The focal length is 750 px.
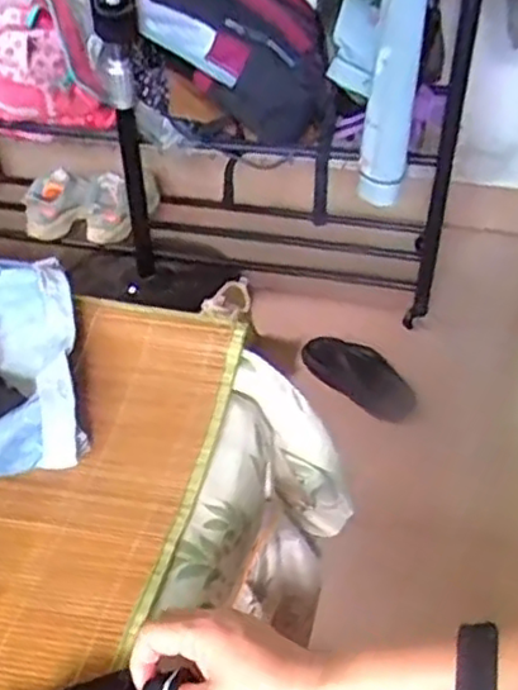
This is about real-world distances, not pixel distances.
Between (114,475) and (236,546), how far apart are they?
4.69 inches

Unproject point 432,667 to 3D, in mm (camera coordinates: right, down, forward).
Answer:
(97, 178, 391)

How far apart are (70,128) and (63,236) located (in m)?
0.293

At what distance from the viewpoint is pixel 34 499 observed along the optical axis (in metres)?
0.594

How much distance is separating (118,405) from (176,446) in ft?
0.246

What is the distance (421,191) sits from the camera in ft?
6.685

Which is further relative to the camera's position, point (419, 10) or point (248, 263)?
point (248, 263)

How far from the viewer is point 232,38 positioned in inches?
58.26

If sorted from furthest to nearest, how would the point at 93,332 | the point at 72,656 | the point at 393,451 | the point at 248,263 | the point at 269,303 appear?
the point at 248,263, the point at 269,303, the point at 393,451, the point at 93,332, the point at 72,656

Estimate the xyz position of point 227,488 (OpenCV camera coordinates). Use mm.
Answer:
(-26, 120, 621)

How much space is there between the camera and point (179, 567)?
54.4 cm

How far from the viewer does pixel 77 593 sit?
1.704ft

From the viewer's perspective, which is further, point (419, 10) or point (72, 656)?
point (419, 10)

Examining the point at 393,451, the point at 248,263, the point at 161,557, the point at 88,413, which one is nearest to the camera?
the point at 161,557

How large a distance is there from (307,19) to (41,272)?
1.041 m

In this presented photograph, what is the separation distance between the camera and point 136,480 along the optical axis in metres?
0.617

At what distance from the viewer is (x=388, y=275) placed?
5.856 ft

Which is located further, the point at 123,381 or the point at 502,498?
the point at 502,498

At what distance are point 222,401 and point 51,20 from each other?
1.082m

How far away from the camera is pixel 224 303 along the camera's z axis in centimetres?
149.0

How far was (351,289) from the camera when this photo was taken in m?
1.754

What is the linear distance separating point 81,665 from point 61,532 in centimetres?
12.2

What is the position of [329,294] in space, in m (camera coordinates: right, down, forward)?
(0.158, -0.100, 1.740)
